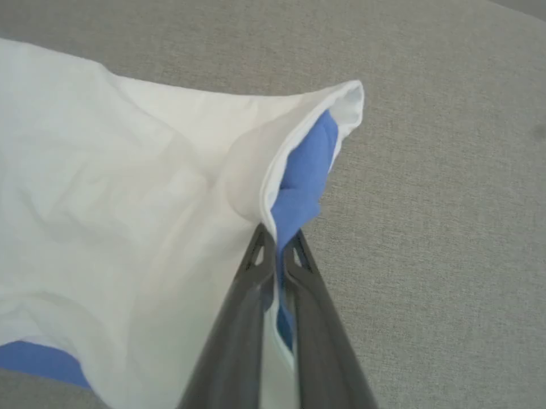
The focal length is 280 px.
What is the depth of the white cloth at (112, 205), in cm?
17.6
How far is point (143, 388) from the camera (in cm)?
15.0
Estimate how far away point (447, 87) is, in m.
0.23
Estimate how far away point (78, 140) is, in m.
0.18
